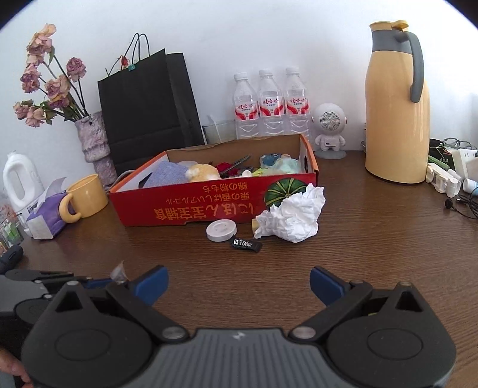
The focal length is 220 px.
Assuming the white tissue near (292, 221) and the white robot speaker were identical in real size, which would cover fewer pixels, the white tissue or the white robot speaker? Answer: The white robot speaker
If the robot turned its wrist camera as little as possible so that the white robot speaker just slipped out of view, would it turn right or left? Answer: Left
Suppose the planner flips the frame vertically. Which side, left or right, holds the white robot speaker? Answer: Right
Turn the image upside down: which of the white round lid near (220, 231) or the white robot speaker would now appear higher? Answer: The white round lid
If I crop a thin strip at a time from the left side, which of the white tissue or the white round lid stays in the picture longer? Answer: The white tissue
